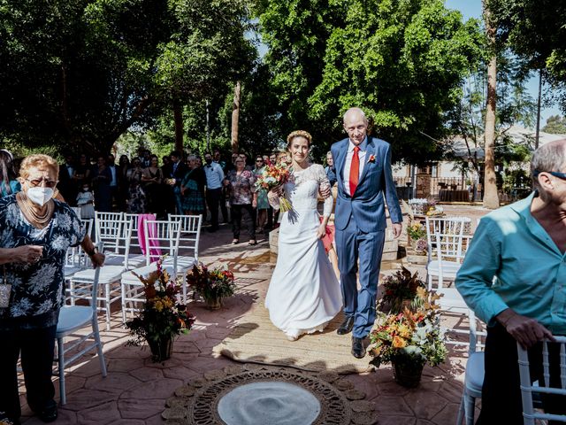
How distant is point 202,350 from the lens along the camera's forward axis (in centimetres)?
449

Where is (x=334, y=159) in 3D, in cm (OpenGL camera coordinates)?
(50, 51, -448)

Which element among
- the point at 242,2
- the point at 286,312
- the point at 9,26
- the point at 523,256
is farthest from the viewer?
the point at 242,2

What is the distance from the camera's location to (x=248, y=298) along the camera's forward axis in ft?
20.1

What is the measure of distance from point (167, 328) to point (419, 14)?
52.6ft

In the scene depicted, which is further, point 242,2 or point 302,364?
point 242,2

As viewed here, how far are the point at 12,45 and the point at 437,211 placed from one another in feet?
31.6

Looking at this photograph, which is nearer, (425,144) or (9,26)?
(9,26)

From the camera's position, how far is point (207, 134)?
2391cm

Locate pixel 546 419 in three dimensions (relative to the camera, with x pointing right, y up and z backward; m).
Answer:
(1.01, -0.80, -1.77)

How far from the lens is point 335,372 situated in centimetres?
395

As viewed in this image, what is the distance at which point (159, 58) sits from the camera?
1153 cm

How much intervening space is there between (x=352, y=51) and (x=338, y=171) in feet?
43.3

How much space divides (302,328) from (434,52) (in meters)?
14.4

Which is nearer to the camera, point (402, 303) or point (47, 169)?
point (47, 169)

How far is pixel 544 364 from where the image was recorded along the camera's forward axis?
1.78 metres

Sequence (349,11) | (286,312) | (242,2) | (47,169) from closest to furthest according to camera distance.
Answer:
(47,169) → (286,312) → (242,2) → (349,11)

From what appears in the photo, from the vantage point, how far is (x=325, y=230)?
5.20 m

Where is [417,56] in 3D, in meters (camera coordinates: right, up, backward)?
(4.80, 5.55, -16.36)

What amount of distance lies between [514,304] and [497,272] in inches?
6.3

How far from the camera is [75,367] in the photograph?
4.12 m

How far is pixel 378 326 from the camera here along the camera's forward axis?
3826mm

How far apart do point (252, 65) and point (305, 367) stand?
1394 centimetres
